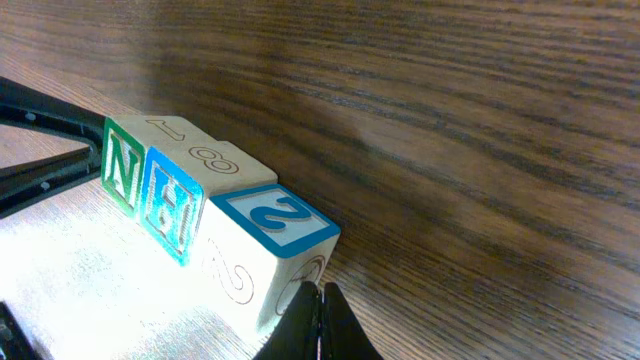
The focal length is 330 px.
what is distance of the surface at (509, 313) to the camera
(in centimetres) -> 7.8 cm.
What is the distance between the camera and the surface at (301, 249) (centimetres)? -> 8.3 cm.
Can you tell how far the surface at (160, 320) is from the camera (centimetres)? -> 17.7 cm.
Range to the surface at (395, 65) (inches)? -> 3.4 in.
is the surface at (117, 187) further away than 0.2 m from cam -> No.
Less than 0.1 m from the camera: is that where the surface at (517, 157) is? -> Yes.
